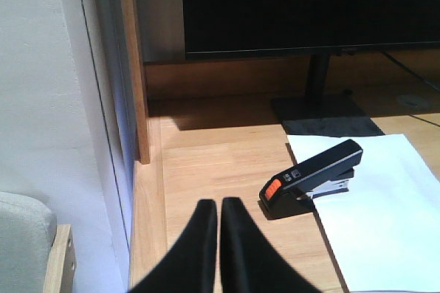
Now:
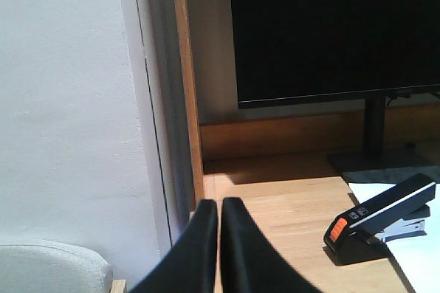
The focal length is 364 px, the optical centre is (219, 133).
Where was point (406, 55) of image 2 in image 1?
[355, 14]
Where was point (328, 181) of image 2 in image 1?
[269, 129]
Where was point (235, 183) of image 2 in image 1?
[180, 129]
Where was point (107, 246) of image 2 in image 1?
[49, 193]
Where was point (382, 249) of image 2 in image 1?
[308, 205]
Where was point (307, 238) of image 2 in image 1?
[245, 191]
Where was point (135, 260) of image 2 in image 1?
[79, 205]
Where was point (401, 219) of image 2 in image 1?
[328, 181]
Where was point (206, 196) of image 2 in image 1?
[151, 144]
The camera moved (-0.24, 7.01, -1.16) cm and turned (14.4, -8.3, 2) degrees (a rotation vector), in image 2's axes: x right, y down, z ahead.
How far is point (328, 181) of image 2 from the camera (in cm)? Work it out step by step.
Same point in image 1: (269, 129)
Lens distortion: small
Corrected for the turn = (269, 129) rotated by (-14.4, 8.3, -2) degrees = (328, 221)
Shift in y = 221 - 181 = 40 px
Pixels from centre = 221 - 133 = 88 px
Depth = (focal length * move down - pixels from centre * move ahead) / shift = (364 * 7.01 - 88 * (-1.16)) / 40 = (2551.64 - (-102.08)) / 40 = 2653.72 / 40 = 66.3 cm
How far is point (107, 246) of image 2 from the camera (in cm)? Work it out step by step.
Same point in image 1: (49, 193)
Lens distortion: small
Corrected for the turn = (49, 193) rotated by (-14.4, 8.3, -2) degrees = (103, 292)
Shift in y = 292 - 246 = 46 px
Pixels from centre = 292 - 133 = 159 px
Depth = (focal length * move down - pixels from centre * move ahead) / shift = (364 * 7.01 - 159 * (-1.16)) / 46 = (2551.64 - (-184.44)) / 46 = 2736.08 / 46 = 59.5 cm
